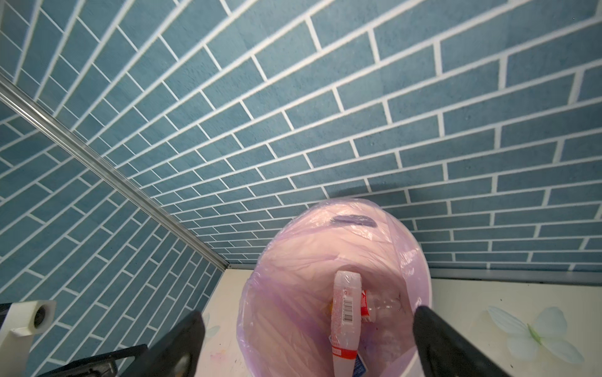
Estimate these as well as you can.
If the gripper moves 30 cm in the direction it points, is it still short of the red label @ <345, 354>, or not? No.
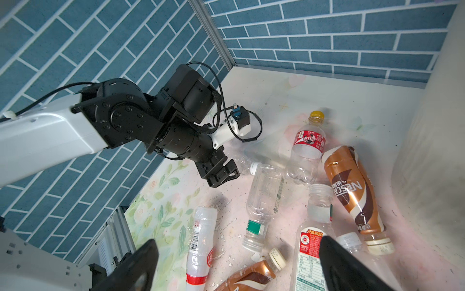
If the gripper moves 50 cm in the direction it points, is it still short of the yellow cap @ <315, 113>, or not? No.
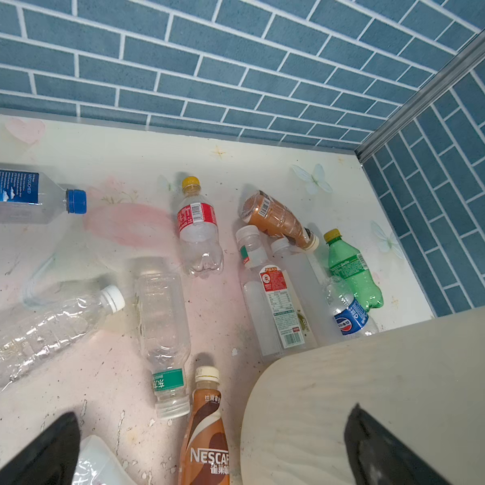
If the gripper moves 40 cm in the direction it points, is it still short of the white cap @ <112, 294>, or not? No.
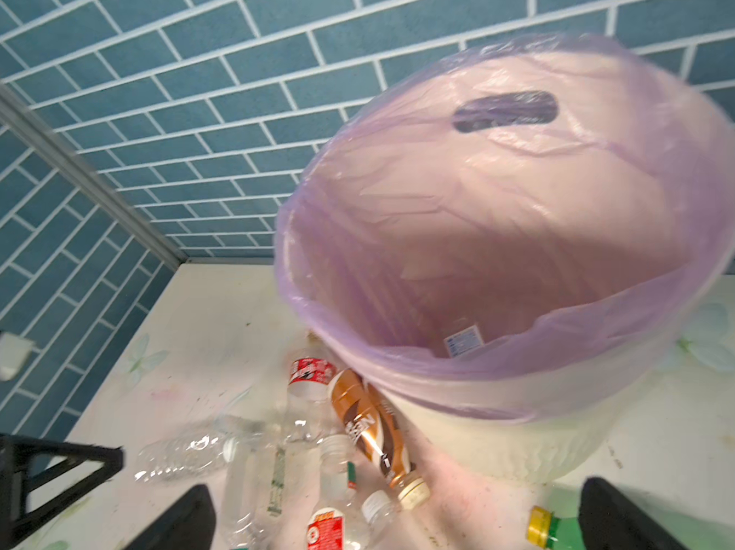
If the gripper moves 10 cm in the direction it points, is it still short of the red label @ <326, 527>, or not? Yes.
